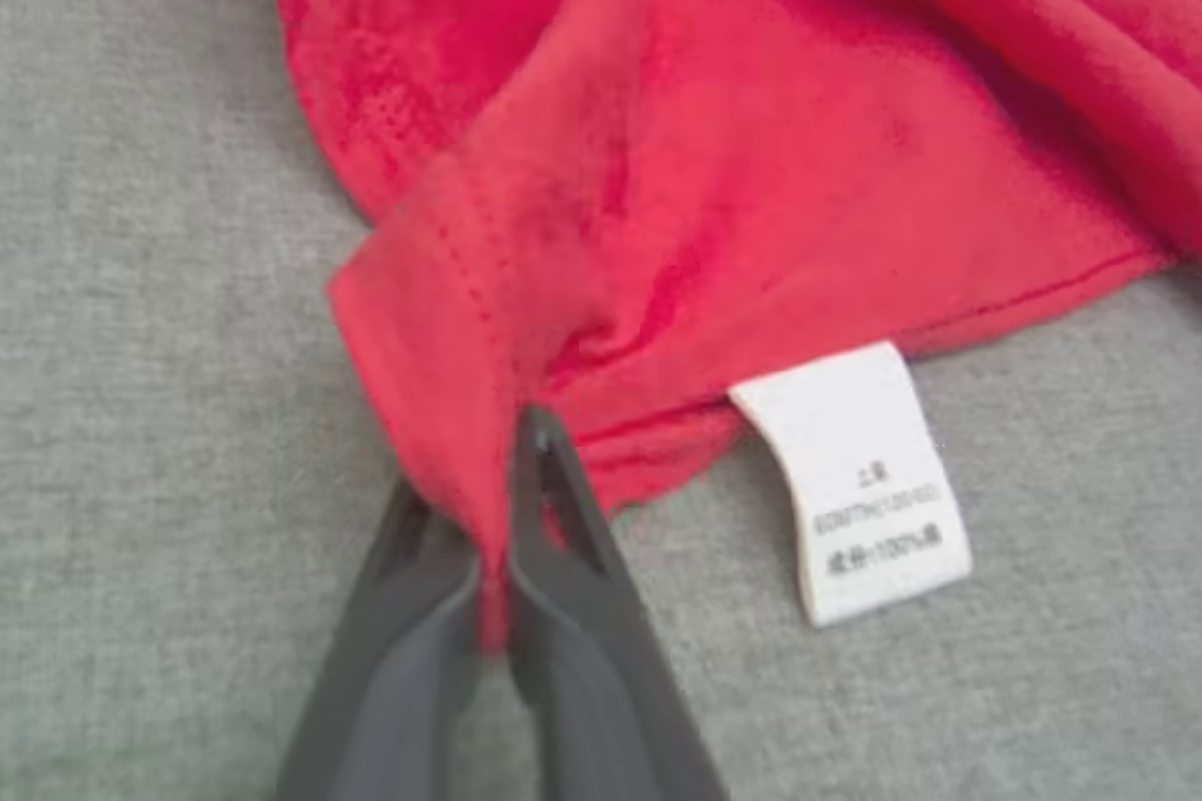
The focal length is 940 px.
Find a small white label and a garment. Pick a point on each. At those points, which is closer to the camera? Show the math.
Small white label: at (884, 550), depth ≈ 11.2 cm
Garment: at (843, 29), depth ≈ 17.8 cm
Compare the depths: 11.2 < 17.8
Answer: small white label
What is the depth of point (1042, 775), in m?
0.11
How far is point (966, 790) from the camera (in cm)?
10.4
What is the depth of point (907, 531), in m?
0.11
